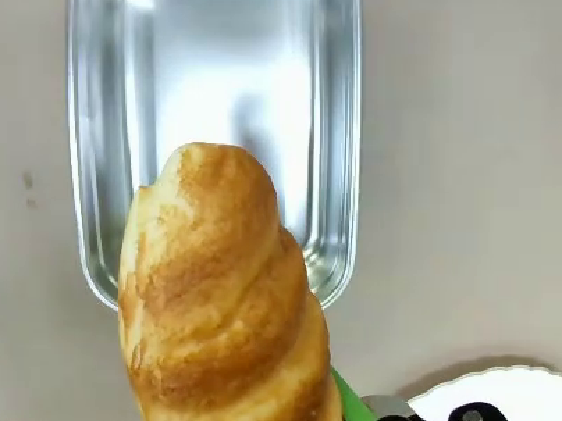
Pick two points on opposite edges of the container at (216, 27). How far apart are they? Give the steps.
True size ≈ 12.9 cm
Edges: (70, 111), (359, 111)
Size in the image = 359 - 70 = 289 px
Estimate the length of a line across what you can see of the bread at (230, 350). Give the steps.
True size ≈ 4.5 cm
Edges: (129, 376), (326, 326)
Size in the image = √((326 - 129)² + (376 - 326)²) = 203 px
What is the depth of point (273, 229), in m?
0.107
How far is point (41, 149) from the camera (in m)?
0.276
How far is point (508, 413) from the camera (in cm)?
30.0
